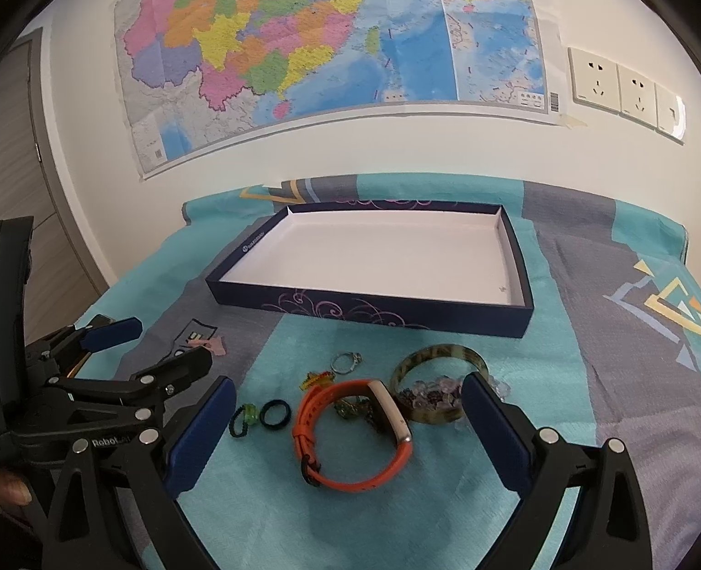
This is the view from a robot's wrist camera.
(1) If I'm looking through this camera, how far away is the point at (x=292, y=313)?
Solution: Approx. 24.6 centimeters
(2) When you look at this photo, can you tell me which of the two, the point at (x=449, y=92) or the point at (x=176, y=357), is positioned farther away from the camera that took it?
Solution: The point at (x=449, y=92)
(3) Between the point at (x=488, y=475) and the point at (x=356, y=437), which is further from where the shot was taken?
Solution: The point at (x=356, y=437)
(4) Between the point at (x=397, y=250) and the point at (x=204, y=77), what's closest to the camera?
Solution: The point at (x=397, y=250)
